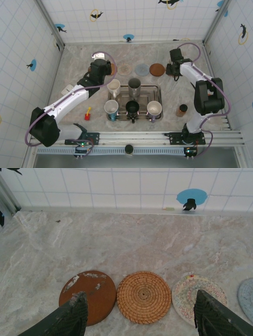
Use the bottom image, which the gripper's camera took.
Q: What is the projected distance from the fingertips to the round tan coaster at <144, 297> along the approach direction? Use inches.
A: Roughly 6.9 in.
